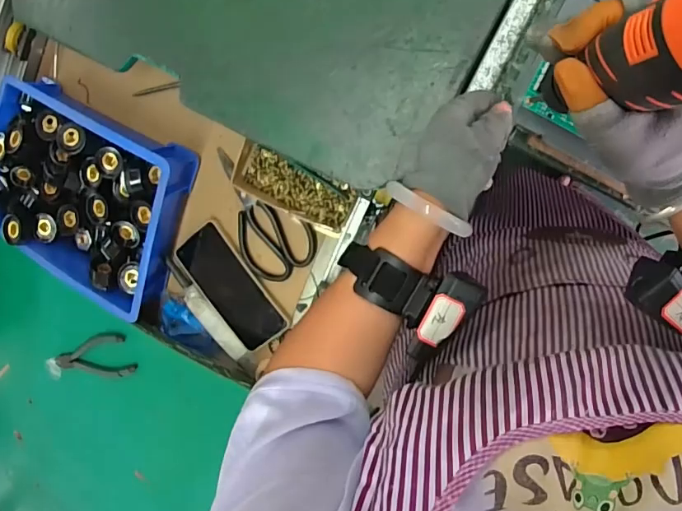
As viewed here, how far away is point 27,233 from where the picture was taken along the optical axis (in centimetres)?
58.7

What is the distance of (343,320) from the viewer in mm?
351

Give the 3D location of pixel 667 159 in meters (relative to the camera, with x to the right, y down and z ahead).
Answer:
(0.145, -0.042, 0.190)

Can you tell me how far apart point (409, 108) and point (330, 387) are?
26.0cm

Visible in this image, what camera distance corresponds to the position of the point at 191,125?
0.579 m

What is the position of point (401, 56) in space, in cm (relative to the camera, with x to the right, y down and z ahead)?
(5.0, -18.0, 43.4)

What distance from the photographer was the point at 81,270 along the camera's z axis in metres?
0.600

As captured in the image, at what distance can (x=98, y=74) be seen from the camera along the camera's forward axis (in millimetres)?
575

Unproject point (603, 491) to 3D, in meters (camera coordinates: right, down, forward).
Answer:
(0.117, 0.118, 0.200)

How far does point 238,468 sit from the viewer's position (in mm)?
280

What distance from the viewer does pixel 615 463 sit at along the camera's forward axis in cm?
20.6

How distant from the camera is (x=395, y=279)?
0.344m

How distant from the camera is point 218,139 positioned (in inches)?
22.63
